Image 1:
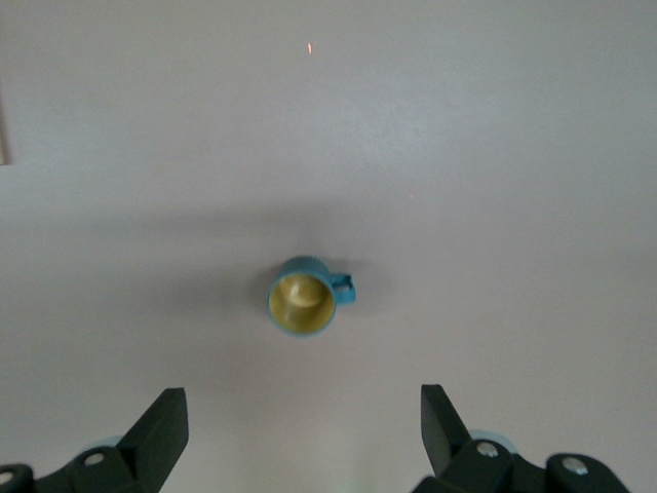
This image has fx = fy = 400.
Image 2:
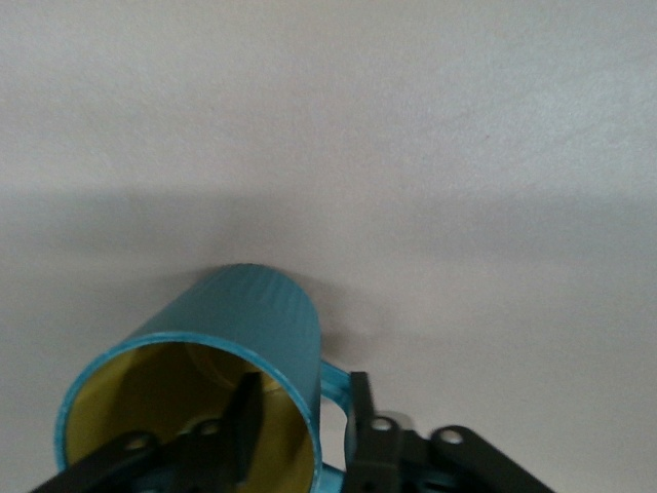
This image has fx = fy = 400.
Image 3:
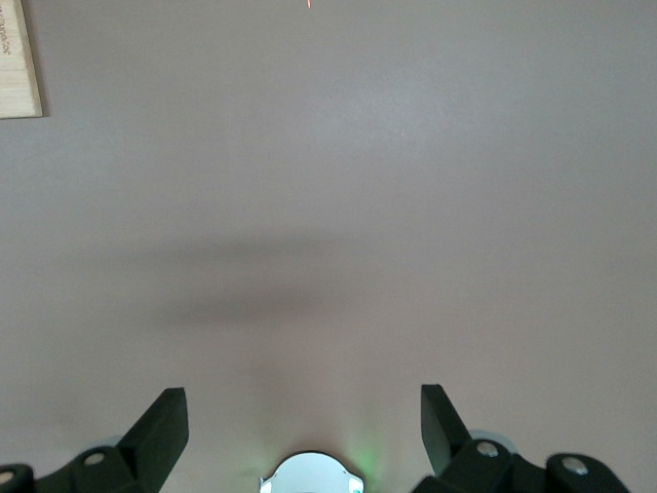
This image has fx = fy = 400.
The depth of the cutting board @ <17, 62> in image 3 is 58.5 centimetres.
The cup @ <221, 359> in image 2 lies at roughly 20.9 centimetres from the camera.
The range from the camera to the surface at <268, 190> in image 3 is 62.7 centimetres.
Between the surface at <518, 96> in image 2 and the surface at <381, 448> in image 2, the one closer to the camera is the surface at <381, 448> in image 2.
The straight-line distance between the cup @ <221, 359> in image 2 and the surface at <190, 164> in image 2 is 10.2 centimetres.
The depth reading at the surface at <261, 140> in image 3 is 61.1 centimetres.
